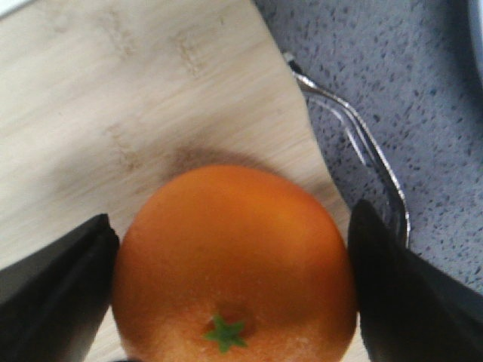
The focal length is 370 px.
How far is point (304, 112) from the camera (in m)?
0.144
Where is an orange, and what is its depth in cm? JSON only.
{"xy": [232, 271], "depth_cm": 9.3}
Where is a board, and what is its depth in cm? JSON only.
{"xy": [126, 94], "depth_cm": 14.0}
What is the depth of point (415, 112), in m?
0.162
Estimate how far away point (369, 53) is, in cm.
15.9
